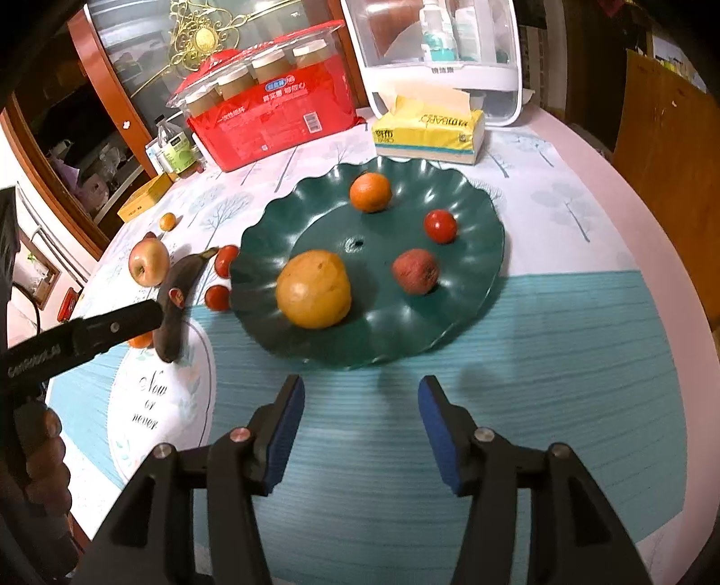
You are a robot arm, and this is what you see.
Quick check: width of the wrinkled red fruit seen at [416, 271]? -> About 3.1cm across.
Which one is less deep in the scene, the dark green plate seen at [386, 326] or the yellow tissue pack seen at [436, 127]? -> The dark green plate is the nearer one.
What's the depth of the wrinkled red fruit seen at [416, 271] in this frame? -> I'd say 18.1cm.
